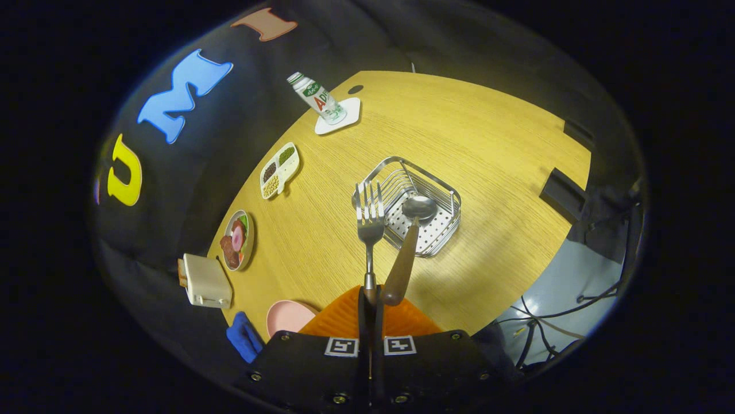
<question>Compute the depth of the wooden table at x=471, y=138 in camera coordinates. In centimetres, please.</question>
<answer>Roughly 25.1 centimetres</answer>
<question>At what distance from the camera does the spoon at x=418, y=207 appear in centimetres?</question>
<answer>Roughly 23.1 centimetres</answer>
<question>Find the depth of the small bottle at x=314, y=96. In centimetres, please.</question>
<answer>Roughly 34.1 centimetres</answer>
